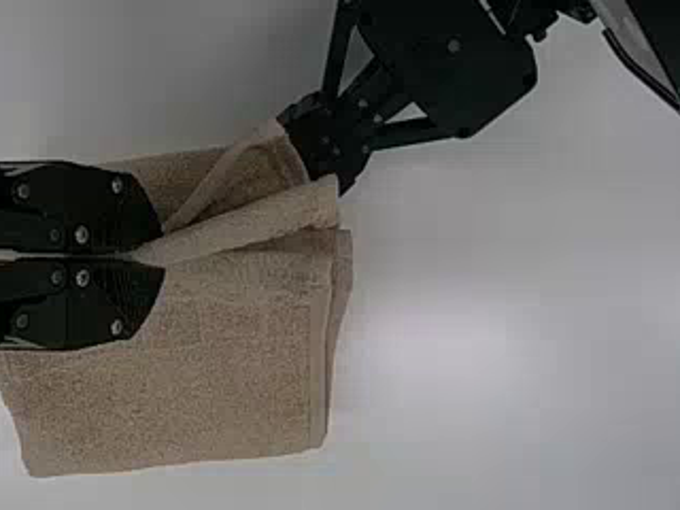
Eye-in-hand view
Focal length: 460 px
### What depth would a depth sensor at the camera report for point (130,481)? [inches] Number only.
14

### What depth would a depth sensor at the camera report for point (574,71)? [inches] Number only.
12

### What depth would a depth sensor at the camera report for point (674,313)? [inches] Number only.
17

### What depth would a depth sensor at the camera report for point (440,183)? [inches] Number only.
12

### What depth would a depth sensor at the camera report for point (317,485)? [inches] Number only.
16

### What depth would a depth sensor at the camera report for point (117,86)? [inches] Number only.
9

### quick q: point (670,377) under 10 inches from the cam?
No

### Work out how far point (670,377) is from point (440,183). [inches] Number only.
14

